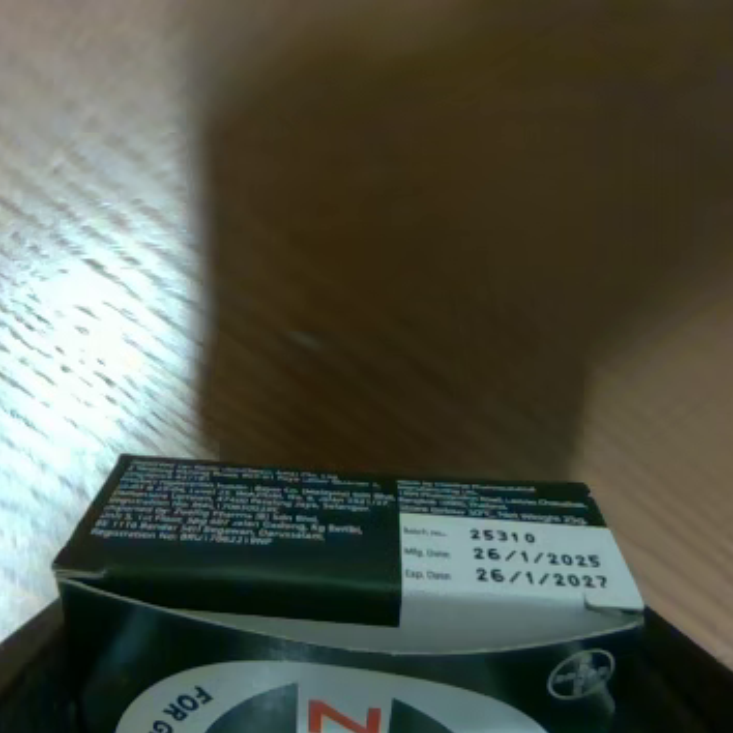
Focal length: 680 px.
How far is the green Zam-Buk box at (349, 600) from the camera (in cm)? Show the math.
Real span ≈ 6.0 cm
Endpoints: (63, 600), (640, 600)
Apparent span = 640 − 63 = 577 px
Distance from the camera = focal length × real span / apparent span = 680 × 6.0 / 577 = 7.1 cm
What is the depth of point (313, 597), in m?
0.069
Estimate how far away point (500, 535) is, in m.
0.076
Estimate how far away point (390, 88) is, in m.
0.102
